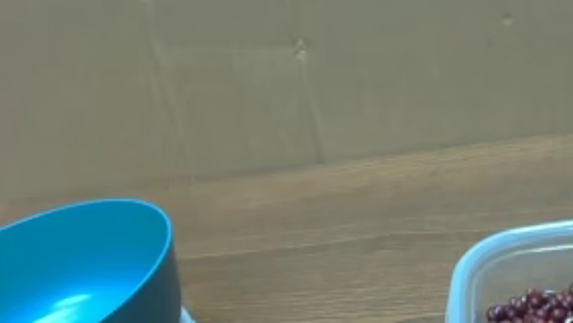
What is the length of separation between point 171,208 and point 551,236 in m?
0.413

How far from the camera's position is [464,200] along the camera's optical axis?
52.3 cm

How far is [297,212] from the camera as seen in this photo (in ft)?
1.895

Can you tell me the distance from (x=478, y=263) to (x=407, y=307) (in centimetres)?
10.8

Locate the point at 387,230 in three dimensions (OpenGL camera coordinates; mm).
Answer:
(80, -54, -511)

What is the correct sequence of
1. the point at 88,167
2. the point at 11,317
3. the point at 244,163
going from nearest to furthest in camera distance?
the point at 11,317 → the point at 244,163 → the point at 88,167

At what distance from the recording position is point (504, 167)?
0.553m

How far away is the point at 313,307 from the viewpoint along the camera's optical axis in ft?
1.455

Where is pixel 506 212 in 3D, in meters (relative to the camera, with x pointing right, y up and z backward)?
(0.168, -0.039, -0.487)

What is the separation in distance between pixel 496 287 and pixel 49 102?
0.546 meters

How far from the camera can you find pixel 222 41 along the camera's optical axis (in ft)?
2.100

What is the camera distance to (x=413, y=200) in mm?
546

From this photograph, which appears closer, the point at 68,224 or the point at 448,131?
the point at 68,224

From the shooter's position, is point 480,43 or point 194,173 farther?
point 194,173

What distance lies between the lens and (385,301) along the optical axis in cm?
42.9

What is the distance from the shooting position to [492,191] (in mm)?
522

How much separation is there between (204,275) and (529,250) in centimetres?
27.4

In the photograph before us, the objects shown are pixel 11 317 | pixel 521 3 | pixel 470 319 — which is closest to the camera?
pixel 470 319

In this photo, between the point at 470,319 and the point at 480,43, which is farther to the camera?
the point at 480,43

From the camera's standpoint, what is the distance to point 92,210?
1.397 feet

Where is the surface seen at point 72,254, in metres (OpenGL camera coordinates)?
(-0.135, -0.060, -0.435)

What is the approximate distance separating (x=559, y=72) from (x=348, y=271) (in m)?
0.269

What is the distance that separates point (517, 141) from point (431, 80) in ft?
0.323
